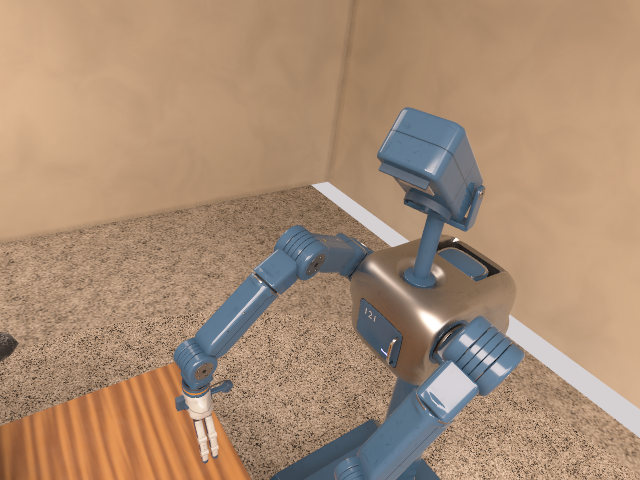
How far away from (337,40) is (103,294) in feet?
8.689

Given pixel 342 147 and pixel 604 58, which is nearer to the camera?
pixel 604 58

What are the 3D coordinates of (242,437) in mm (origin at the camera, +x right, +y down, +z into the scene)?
(-357, 911, 2134)

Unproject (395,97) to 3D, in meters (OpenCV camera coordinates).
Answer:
(0.582, -1.099, 3.568)

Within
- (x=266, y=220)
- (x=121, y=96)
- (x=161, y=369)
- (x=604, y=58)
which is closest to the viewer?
(x=161, y=369)

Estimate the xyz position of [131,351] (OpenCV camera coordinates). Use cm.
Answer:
(-101.0, 59.7, 247.8)

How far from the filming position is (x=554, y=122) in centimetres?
260.8

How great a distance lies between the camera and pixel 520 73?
8.884ft

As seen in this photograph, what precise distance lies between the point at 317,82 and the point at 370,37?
1.837 feet

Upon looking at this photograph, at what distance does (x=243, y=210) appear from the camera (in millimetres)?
3887

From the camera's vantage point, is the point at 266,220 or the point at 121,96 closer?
the point at 121,96

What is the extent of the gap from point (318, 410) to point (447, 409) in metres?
1.723

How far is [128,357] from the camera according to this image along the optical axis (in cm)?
244.2

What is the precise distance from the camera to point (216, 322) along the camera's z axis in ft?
3.125

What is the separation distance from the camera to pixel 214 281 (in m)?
3.056

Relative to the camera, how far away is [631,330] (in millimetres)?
2515

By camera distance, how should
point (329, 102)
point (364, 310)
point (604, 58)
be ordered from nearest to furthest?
point (364, 310) < point (604, 58) < point (329, 102)

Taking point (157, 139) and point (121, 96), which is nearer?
point (121, 96)

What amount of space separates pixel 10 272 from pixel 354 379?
2222 millimetres

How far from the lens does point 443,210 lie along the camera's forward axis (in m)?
0.931

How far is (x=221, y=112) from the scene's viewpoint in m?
3.546

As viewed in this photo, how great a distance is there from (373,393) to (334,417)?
0.883ft

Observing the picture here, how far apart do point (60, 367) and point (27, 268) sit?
0.936 m
